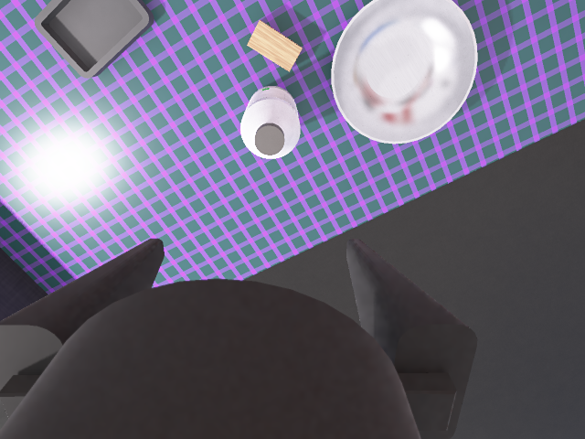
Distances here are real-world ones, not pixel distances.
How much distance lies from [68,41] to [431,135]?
48.0 cm

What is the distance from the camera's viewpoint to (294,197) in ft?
1.896

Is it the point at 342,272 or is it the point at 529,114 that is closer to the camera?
the point at 529,114

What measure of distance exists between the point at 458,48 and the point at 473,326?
1.335m

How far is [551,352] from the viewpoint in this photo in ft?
5.279

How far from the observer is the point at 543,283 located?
1454 mm

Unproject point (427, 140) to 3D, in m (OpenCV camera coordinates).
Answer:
(0.187, -0.110, 0.545)

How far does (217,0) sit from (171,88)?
0.392 ft

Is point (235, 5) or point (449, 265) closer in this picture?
point (235, 5)

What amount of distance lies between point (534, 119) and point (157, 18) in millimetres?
507

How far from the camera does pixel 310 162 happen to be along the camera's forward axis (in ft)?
1.820

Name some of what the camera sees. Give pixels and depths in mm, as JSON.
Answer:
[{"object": "block", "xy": [274, 46], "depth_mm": 458}, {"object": "bottle", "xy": [271, 123], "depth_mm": 394}, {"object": "bowl", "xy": [404, 68], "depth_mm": 499}, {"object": "tray", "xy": [92, 30], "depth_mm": 472}]

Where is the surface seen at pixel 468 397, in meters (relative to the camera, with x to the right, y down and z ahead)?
(0.769, 0.777, 1.715)

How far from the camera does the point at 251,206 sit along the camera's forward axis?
58.2cm

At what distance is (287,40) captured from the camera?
45.6 cm

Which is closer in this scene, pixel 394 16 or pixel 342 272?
pixel 394 16

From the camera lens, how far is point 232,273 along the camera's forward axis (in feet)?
2.082

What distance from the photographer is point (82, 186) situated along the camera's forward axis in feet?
1.842
